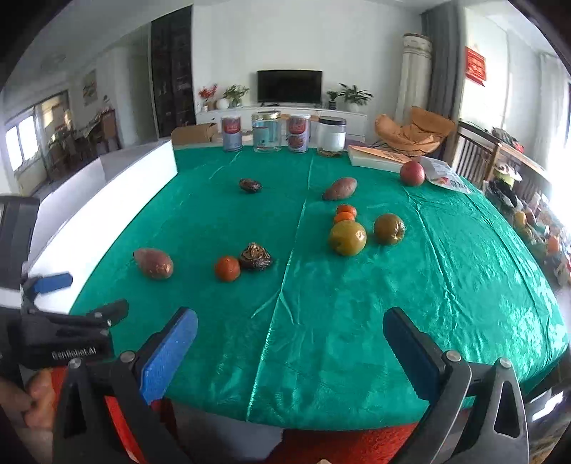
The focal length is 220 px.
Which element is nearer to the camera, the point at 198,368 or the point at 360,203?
the point at 198,368

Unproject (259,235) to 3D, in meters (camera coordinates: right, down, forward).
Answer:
(-0.045, -0.015, 0.332)

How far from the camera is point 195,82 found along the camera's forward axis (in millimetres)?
2248

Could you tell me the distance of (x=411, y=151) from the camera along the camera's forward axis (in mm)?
1592

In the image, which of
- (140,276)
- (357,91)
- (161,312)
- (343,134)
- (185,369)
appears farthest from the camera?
(357,91)

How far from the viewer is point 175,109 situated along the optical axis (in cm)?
256.8

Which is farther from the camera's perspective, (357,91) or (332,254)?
(357,91)

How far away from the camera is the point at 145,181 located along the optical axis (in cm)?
39.1

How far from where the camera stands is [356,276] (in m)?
0.274

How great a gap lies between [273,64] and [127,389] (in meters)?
3.234

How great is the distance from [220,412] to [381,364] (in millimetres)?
161

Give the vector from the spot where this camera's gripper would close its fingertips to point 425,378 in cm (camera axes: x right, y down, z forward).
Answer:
(5.0, 1.4, -7.0)

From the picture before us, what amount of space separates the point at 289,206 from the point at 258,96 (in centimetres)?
288.8

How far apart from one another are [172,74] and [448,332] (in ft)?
12.452

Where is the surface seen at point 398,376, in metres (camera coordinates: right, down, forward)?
(0.110, 0.131, 0.172)

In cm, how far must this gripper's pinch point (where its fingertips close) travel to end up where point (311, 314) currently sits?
11.2

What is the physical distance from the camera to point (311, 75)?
221.0 cm

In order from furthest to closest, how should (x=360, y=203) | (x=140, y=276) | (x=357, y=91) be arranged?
(x=357, y=91)
(x=360, y=203)
(x=140, y=276)

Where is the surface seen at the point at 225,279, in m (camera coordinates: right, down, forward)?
(-0.076, 0.041, 0.256)

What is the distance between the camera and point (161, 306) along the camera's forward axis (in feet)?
0.755

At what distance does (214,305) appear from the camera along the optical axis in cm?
23.7

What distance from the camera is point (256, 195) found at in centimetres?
42.4

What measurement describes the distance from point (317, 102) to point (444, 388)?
3111 mm

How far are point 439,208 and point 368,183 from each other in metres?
0.182

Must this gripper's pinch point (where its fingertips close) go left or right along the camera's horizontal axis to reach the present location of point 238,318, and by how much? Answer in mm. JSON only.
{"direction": "left", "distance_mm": 56}

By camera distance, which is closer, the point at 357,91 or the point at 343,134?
the point at 343,134

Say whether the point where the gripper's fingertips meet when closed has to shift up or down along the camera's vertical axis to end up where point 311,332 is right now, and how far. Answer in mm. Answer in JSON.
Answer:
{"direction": "down", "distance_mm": 54}
